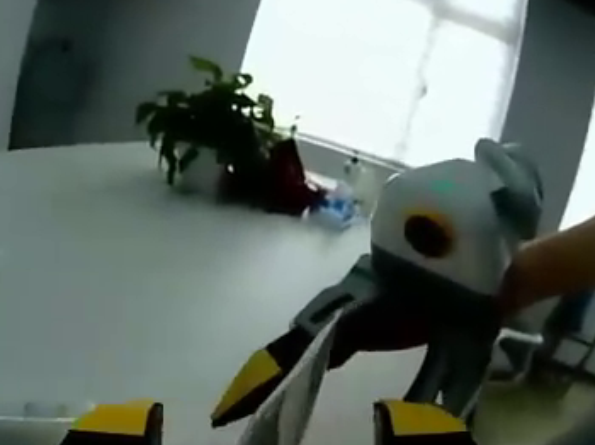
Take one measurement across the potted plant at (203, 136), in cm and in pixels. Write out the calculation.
Real span ≈ 28.9 cm
Opposite edges: (165, 171), (250, 95)
Span in pixels = √((250 − 165)² + (171 − 95)²) = 114 px
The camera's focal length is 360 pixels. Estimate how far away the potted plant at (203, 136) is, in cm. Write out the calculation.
Distance from the camera = focal length × real span / span in pixels = 360 × 28.9 / 114 = 91.3 cm
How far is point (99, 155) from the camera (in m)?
1.07
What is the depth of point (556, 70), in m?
1.63
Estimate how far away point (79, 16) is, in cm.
247.4
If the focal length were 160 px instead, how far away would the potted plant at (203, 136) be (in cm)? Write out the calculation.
Distance from the camera = focal length × real span / span in pixels = 160 × 28.9 / 114 = 40.6 cm
